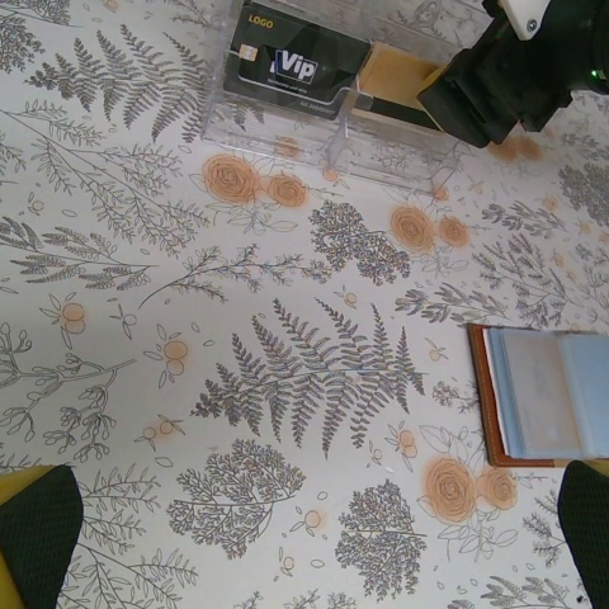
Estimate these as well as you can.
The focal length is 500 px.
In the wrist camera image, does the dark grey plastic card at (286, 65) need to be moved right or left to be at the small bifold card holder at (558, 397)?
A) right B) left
A

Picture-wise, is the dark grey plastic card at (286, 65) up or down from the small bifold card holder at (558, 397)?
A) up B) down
A

